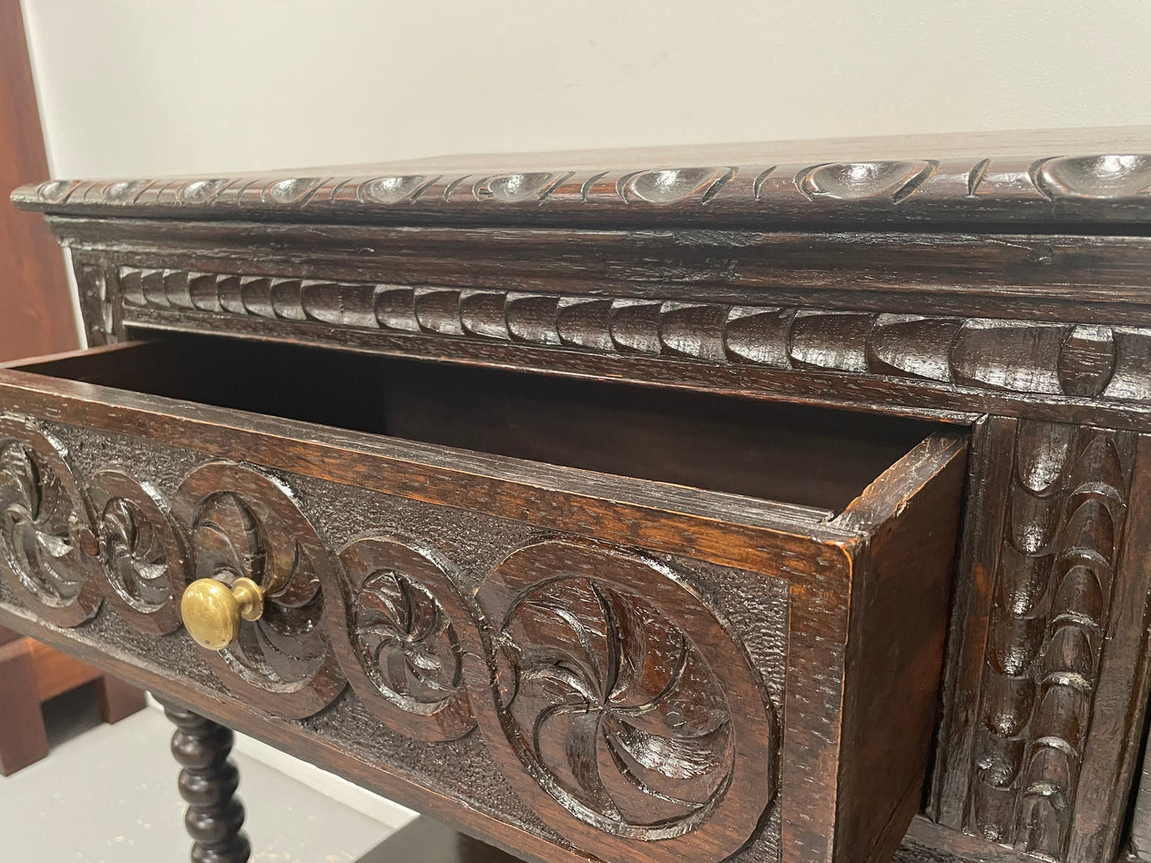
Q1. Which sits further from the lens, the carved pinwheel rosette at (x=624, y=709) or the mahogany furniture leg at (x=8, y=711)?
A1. The mahogany furniture leg is farther.

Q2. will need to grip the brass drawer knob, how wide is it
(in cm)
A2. Probably around 3 cm.

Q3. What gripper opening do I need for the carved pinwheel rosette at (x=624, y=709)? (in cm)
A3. Close to 12 cm.

